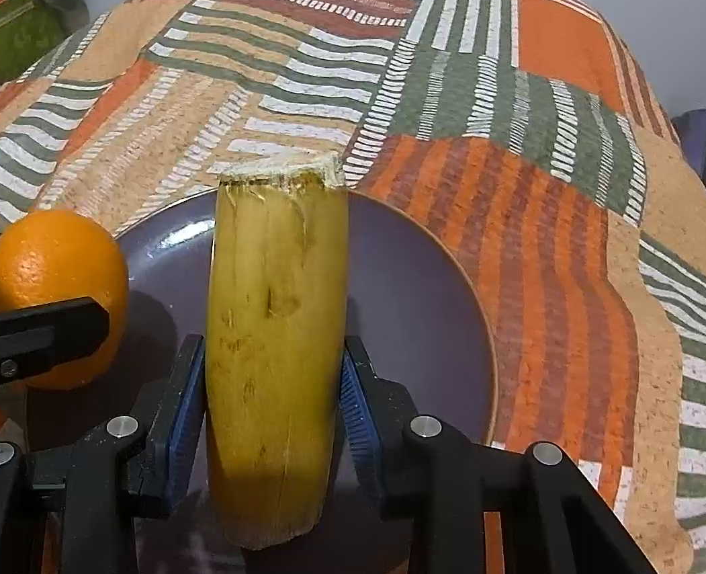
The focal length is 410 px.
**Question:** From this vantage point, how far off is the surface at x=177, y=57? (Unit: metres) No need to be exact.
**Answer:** That's 0.28 metres.

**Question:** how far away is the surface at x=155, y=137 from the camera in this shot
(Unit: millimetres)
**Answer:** 238 millimetres or so.

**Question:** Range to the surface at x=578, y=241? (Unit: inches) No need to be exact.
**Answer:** About 9 inches.

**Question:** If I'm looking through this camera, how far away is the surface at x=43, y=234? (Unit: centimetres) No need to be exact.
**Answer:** Somewhere near 11 centimetres.

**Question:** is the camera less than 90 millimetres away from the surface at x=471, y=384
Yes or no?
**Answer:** No

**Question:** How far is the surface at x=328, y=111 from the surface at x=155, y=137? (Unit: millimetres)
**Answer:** 120 millimetres

